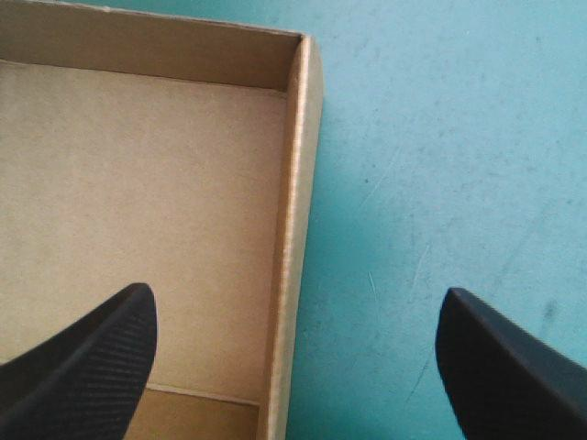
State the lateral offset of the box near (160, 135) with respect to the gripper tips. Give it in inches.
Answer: left by 3.0 in
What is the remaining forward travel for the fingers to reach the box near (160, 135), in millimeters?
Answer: 149 mm
